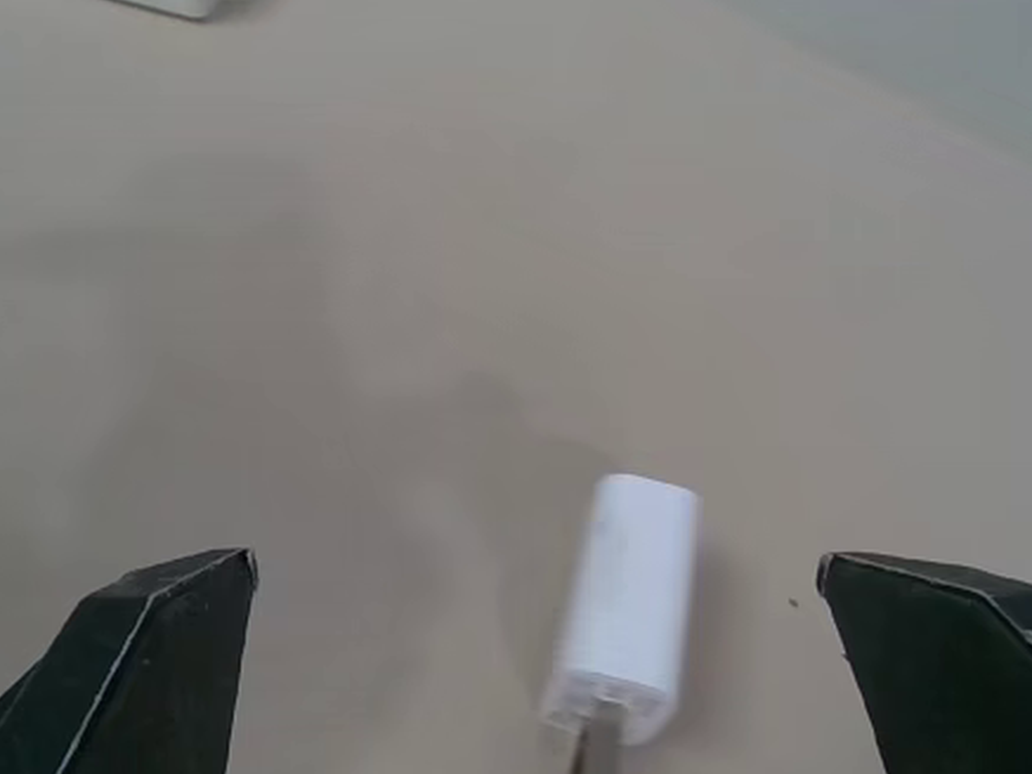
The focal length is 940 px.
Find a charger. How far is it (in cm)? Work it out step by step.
Position in the image: (624, 628)
Opposite edges: (563, 623), (683, 652)
Apparent size = √((683 − 563)² + (652 − 623)²) = 123 px
True size ≈ 2.3 cm
Distance = focal length × true size / apparent size = 940 × 2.3 / 123 = 17.6 cm
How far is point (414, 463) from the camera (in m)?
0.227
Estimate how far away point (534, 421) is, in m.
0.235
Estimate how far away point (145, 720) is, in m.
0.070
